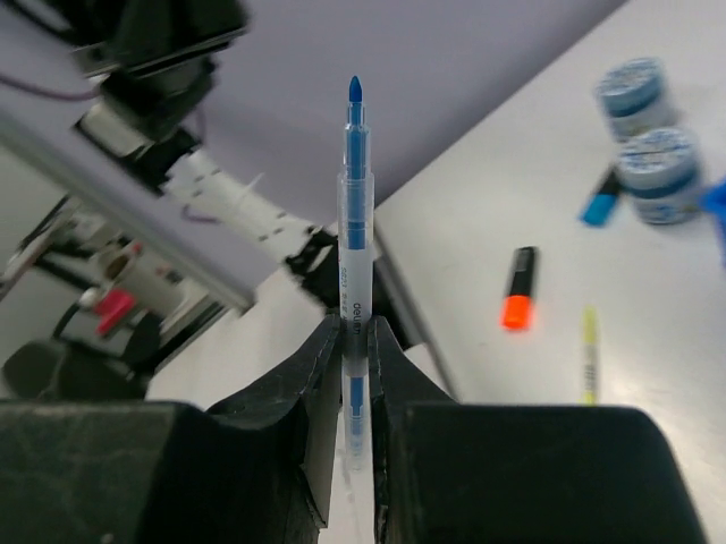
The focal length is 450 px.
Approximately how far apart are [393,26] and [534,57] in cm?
26.5

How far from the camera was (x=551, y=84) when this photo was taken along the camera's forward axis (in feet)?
2.31

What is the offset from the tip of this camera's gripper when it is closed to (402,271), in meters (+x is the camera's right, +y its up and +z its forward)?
(0.048, 0.015, 0.503)

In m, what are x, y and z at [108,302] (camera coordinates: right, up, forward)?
(-0.772, -0.097, 1.287)

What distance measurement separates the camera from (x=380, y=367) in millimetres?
96

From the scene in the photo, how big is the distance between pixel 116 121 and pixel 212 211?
5.45 inches

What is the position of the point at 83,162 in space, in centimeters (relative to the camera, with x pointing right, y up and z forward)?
(-47.2, 17.3, 71.7)

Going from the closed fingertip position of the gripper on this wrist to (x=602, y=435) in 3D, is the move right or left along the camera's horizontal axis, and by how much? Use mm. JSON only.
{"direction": "right", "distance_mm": 23}

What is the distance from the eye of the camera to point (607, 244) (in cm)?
45.8

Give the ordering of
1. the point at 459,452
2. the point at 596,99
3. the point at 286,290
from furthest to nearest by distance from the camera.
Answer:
the point at 286,290, the point at 596,99, the point at 459,452

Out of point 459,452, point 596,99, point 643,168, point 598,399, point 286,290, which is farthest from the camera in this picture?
point 286,290

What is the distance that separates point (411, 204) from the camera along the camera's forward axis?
748mm

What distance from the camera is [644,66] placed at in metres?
0.48

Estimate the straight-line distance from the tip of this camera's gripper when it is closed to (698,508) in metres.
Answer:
0.29

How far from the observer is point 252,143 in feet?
2.45

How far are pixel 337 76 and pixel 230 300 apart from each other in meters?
0.46

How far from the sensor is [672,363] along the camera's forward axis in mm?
351

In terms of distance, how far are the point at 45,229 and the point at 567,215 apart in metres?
0.94

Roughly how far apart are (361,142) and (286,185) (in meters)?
0.71

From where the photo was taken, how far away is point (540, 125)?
0.66 meters

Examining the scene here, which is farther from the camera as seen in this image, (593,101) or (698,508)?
(593,101)

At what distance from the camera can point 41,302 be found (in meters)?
1.71

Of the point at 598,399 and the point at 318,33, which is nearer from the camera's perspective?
the point at 598,399

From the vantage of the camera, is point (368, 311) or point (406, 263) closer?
point (368, 311)

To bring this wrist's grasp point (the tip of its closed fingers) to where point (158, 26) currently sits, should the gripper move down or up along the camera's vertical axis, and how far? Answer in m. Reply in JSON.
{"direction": "up", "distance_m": 0.110}

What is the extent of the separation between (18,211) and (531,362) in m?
1.67

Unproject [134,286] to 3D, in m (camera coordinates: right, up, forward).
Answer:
(-0.582, -0.042, 1.079)
